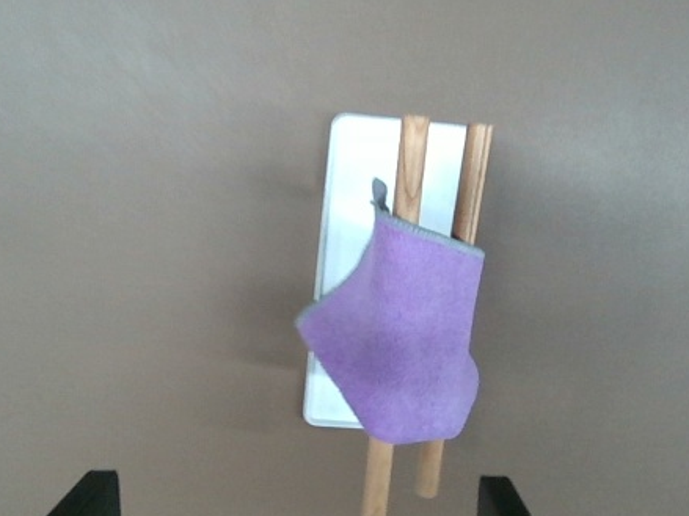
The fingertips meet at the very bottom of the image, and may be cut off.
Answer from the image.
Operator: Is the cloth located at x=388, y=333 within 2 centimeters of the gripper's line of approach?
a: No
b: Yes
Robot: a
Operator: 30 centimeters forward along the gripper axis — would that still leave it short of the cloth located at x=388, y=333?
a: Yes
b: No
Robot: b
